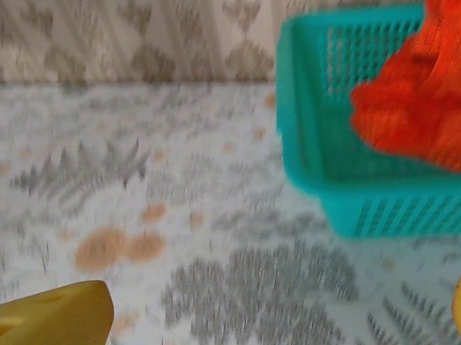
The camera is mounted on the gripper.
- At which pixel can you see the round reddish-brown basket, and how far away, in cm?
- I can't find the round reddish-brown basket in this picture.
